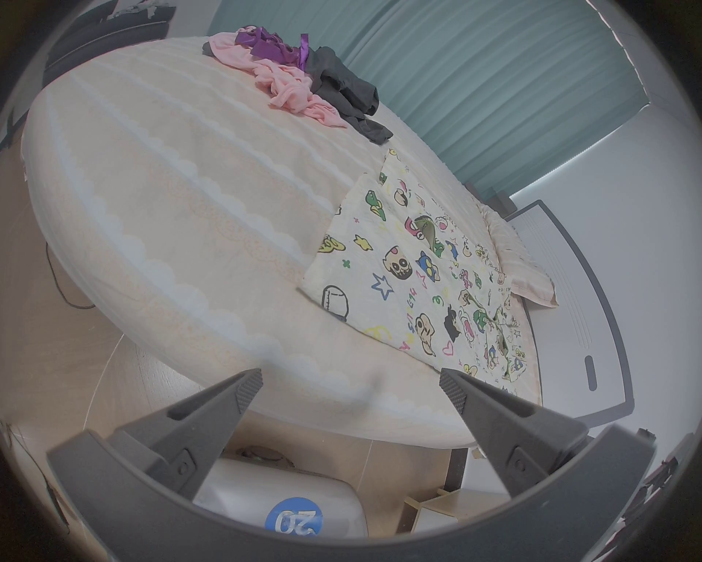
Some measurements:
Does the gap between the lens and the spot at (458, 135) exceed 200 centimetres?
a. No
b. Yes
a
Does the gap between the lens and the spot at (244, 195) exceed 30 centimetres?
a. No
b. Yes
a
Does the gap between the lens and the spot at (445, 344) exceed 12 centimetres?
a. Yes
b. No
a
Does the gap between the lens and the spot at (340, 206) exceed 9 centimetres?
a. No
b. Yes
b
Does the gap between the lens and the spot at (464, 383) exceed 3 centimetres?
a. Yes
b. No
a
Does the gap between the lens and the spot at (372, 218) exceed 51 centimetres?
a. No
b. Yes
a
